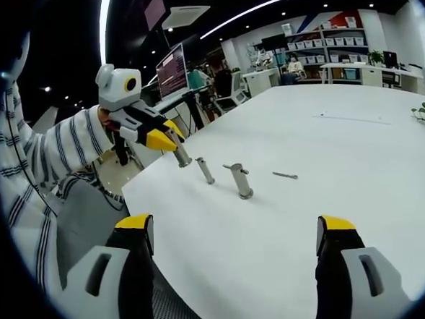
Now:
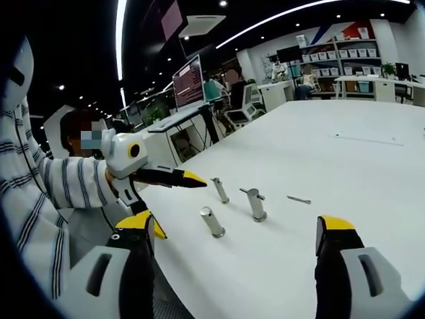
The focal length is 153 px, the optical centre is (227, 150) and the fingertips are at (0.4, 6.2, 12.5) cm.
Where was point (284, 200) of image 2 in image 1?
[270, 177]
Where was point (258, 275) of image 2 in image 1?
[247, 254]
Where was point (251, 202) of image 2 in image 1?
[236, 178]
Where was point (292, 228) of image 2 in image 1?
[279, 204]
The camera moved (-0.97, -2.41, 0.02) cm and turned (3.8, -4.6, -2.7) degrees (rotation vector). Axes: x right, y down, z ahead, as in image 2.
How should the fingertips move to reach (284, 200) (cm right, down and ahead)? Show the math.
Match in image 1: (270, 177)
Lens distortion: small
Corrected for the turn = (270, 177) rotated by (-3.8, 4.6, 2.7) degrees = (283, 191)
Parallax in y = 191 - 200 = -9 px, too small to triangulate
Depth by eye: about 27.4 cm
Right of the camera: about 11.2 cm
Down from the camera: about 9.9 cm
From the fingertips = (right, down, depth) - fingertips = (11.2, 9.9, 27.4) - (0.4, 6.2, 12.5) = (10.8, 3.7, 14.9) cm
Between the fingers? no
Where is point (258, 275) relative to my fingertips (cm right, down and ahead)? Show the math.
Match in image 1: (247, 254)
Lens distortion: too large to triangulate
Depth by eye: about 15.6 cm
Right of the camera: about 4.3 cm
Down from the camera: about 17.3 cm
From the fingertips = (right, down, depth) - fingertips = (4.3, 17.3, 15.6) - (0.4, 6.2, 12.5) = (3.9, 11.1, 3.1) cm
Between the fingers? no
